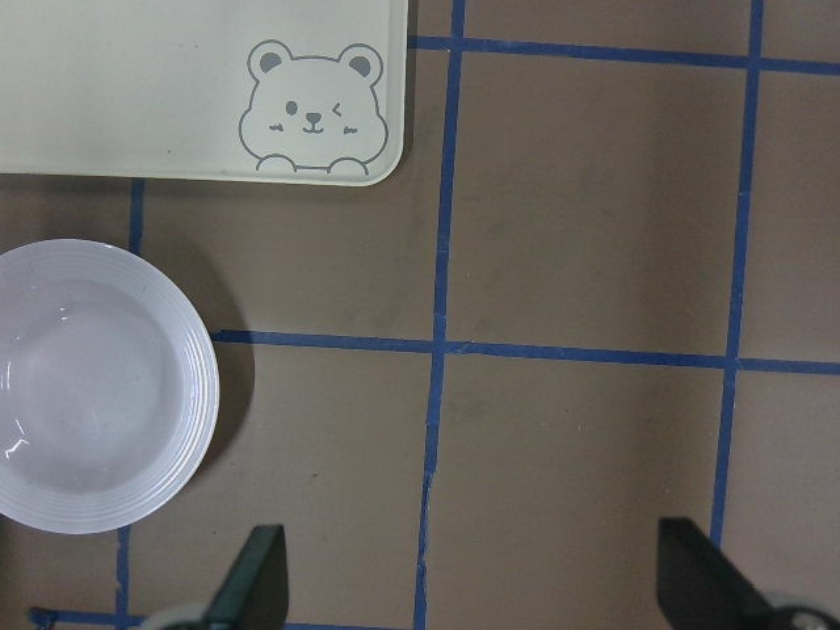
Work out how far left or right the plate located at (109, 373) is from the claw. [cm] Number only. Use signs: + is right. -26.1
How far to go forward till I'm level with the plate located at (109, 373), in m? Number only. 0.321
